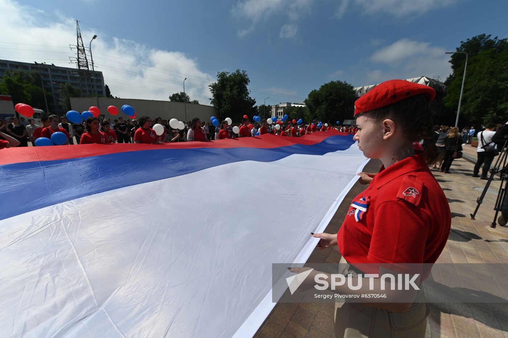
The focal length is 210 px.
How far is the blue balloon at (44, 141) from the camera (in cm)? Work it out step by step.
Opposite edges: (34, 143), (53, 142)
True size ≈ 38.8 cm
Size in pixels = √((53 - 34)² + (143 - 142)²) = 19 px
Distance = focal length × true size / size in pixels = 210 × 38.8 / 19 = 428.8 cm
